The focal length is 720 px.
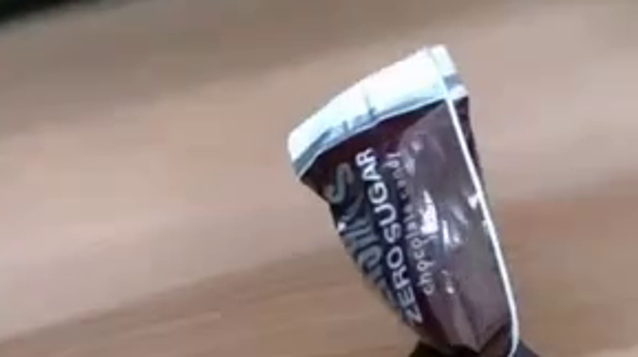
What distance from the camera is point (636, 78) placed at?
138mm

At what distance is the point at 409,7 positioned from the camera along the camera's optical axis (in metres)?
0.15

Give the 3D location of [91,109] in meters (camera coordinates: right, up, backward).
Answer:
(-0.049, 0.015, -0.166)

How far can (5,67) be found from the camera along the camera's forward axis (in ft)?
0.57

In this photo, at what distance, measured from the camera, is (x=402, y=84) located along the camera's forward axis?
0.10m

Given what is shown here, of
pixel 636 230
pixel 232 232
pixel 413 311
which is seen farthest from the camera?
pixel 232 232

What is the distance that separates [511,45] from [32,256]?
11.2cm

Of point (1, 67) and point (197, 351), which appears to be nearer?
point (197, 351)

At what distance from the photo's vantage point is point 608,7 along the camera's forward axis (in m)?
0.14

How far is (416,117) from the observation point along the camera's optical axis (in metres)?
0.10

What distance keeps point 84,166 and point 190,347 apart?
0.05 m

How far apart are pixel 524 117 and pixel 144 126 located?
0.266 ft

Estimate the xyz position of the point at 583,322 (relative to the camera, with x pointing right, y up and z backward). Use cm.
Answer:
(5.2, -2.8, -13.3)

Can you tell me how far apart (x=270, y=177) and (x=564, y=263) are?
0.207 ft

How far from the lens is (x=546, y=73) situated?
0.14 metres

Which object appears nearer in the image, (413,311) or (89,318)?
(413,311)

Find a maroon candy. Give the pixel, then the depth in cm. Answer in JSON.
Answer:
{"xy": [418, 225], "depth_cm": 9.6}

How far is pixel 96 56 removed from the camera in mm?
168
